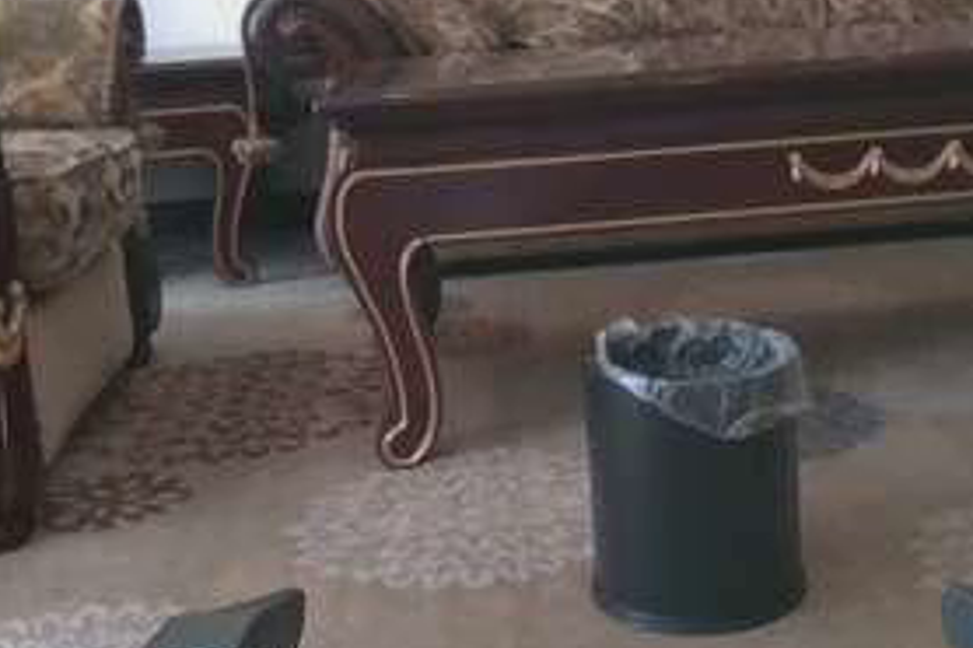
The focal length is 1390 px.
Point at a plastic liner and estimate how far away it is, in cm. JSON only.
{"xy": [747, 387], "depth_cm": 131.7}
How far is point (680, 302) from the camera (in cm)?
259.5
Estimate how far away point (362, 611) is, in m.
1.467
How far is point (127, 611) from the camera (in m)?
1.500
